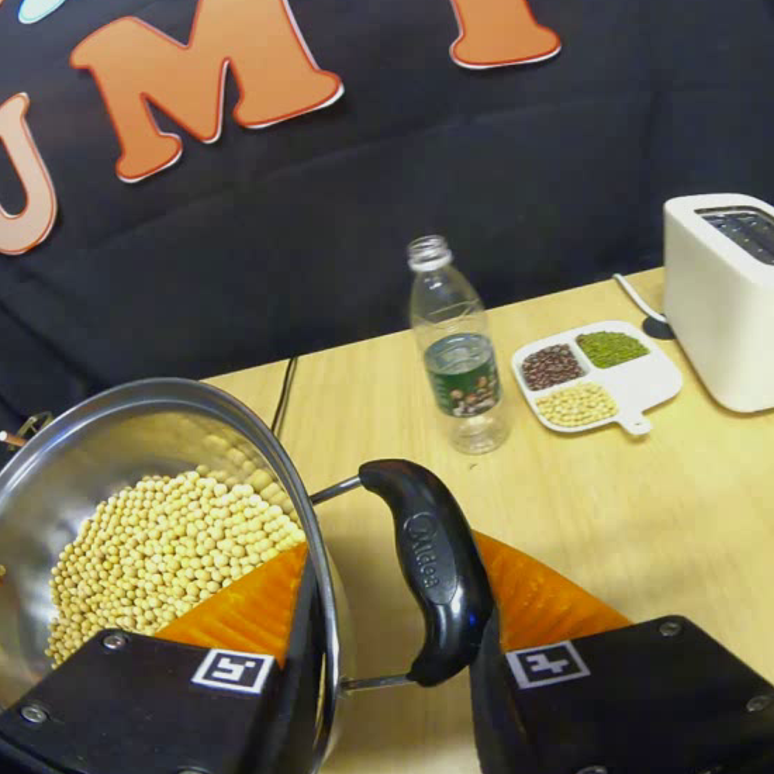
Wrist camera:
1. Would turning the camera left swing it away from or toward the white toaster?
away from
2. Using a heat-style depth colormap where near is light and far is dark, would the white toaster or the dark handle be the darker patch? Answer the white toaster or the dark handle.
the white toaster
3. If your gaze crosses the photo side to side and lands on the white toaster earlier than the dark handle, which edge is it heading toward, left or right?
left
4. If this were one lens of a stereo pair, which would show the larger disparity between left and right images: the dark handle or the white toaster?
the dark handle
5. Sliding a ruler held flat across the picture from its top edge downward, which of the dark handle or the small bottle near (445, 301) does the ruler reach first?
the small bottle
